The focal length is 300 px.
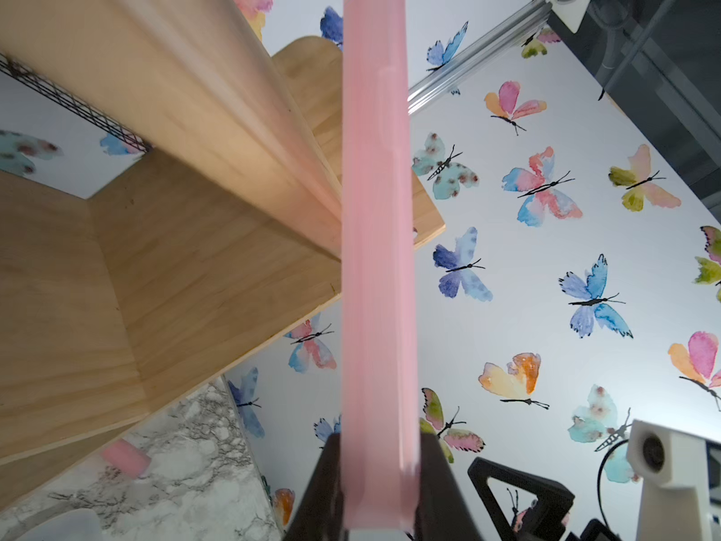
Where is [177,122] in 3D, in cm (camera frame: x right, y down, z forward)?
(-3.9, -2.9, 6.8)

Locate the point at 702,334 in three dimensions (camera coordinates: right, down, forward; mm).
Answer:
(583, 101, 479)

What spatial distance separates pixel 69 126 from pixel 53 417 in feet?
1.329

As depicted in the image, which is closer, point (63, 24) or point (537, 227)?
point (63, 24)

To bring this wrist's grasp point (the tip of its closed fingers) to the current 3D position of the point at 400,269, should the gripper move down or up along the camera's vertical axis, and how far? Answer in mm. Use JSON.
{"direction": "up", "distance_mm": 52}

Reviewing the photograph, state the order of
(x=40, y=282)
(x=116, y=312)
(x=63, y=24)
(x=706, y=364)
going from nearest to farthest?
(x=63, y=24), (x=40, y=282), (x=116, y=312), (x=706, y=364)

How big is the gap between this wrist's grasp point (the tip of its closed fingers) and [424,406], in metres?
0.550

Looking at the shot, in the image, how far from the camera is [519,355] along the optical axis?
0.557 m

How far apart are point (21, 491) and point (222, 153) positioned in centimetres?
33.9

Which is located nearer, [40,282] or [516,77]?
[40,282]

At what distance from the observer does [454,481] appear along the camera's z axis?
7.0cm

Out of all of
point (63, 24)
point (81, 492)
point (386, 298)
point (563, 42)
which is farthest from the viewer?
point (563, 42)

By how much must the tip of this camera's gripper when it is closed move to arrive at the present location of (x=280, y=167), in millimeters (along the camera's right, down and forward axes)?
(-30, -82, 2)

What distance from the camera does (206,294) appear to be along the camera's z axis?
0.259m

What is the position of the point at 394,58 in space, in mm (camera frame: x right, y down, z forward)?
(10, -59, 91)

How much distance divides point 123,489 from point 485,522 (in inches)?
21.49

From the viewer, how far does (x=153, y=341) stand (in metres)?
0.265

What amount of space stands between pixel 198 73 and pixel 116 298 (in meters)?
0.294

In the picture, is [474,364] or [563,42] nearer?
[474,364]

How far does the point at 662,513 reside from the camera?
0.170m

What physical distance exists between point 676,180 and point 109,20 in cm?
79.3

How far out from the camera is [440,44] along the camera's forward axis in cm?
59.6

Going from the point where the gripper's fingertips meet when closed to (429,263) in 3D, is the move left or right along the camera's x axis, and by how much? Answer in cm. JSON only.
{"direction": "right", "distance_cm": 14.1}

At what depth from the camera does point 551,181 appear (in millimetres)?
590

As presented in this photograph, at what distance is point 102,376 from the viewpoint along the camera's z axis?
0.238 metres

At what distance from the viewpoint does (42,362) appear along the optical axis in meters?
0.210
